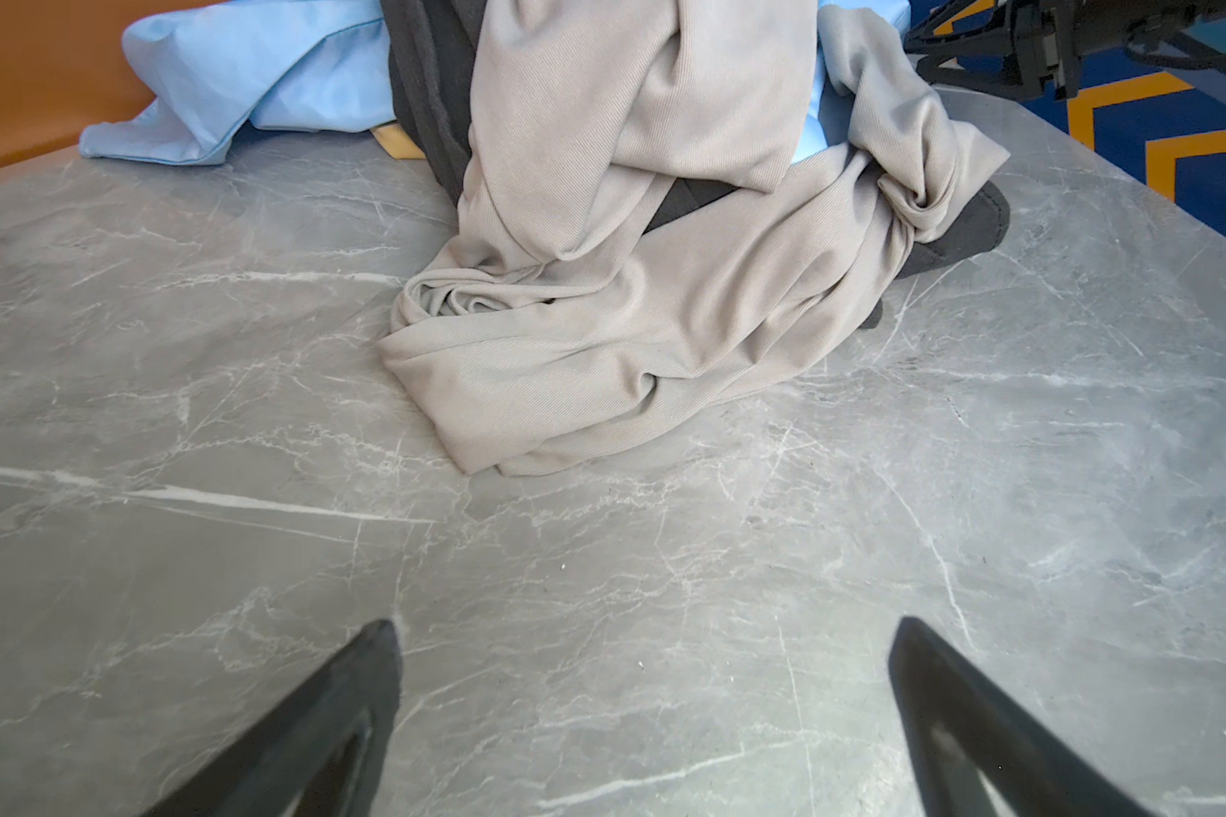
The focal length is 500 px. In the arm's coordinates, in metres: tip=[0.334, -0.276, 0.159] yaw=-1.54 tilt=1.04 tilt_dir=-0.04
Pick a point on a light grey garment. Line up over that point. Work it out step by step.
Light grey garment: pixel (573, 331)
Going straight down, the gripper lands at: (605, 680)
Gap right in the image ~ -0.025 m
Gap up in the image ~ 0.153 m
Image right, in the arm's axes = (cos(yaw), sin(yaw)) = (cos(-1.54), sin(-1.54)) = (0.031, -1.000)
Image up, in the arm's axes = (-sin(yaw), cos(yaw)) = (1.000, 0.031)
Move = gap right * image right + gap up * image up = -0.025 * (0.031, -1.000) + 0.153 * (1.000, 0.031) = (0.152, 0.030) m
Target = tip + move = (0.334, -0.276) + (0.152, 0.030) = (0.486, -0.246) m
Length of the move = sqrt(0.152**2 + 0.030**2) = 0.155 m
Lined up to begin with (within 0.02 m)? 0.155 >= 0.02, so no
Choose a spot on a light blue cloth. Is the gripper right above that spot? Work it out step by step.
Light blue cloth: pixel (281, 59)
Going straight down, the gripper lands at: (605, 680)
Gap right in the image ~ -0.195 m
Gap up in the image ~ 0.274 m
Image right, in the arm's axes = (cos(yaw), sin(yaw)) = (cos(-1.54), sin(-1.54)) = (0.031, -1.000)
Image up, in the arm's axes = (-sin(yaw), cos(yaw)) = (1.000, 0.031)
Move = gap right * image right + gap up * image up = -0.195 * (0.031, -1.000) + 0.274 * (1.000, 0.031) = (0.268, 0.203) m
Target = tip + move = (0.334, -0.276) + (0.268, 0.203) = (0.602, -0.073) m
Length of the move = sqrt(0.268**2 + 0.203**2) = 0.336 m
Lined up (within 0.02 m)? 0.336 >= 0.02, so no
